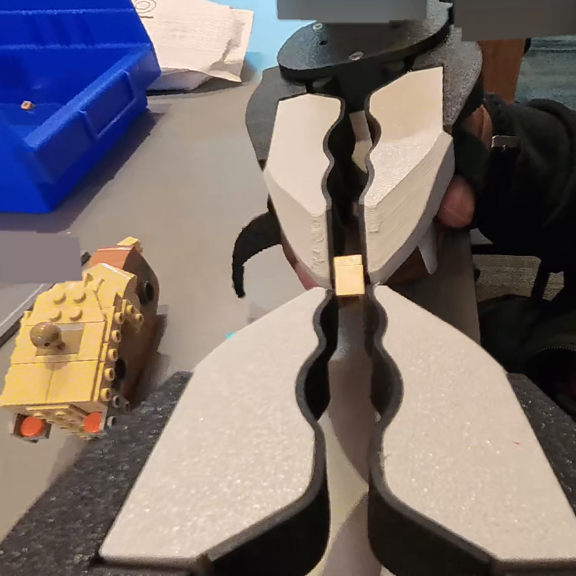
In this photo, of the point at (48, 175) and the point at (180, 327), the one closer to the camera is the point at (180, 327).
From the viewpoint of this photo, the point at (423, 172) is 14.9 centimeters away.
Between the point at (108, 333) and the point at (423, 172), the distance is 13.3 centimeters.
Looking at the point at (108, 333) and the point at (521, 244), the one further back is the point at (521, 244).
